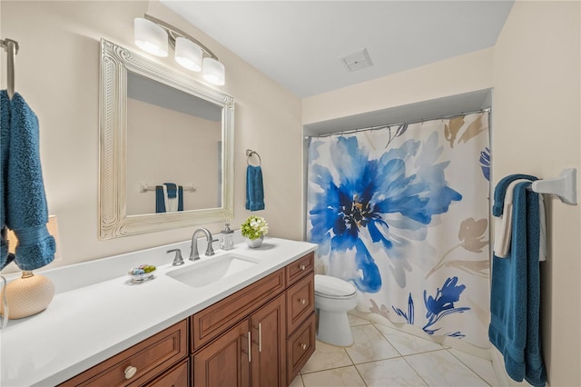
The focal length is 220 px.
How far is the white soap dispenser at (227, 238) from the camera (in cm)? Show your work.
Edge pixels: (227, 223), (227, 250)
Actual size ≈ 18.5 cm
Apparent size = 250 − 223 = 27 px
Distance = focal length × actual size ÷ apparent size = 220 × 18.5 ÷ 27 = 150.7 cm
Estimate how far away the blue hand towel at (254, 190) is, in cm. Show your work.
Edge pixels: (255, 165), (255, 211)
Actual size ≈ 36.3 cm
Apparent size = 211 − 165 = 46 px
Distance = focal length × actual size ÷ apparent size = 220 × 36.3 ÷ 46 = 173.6 cm
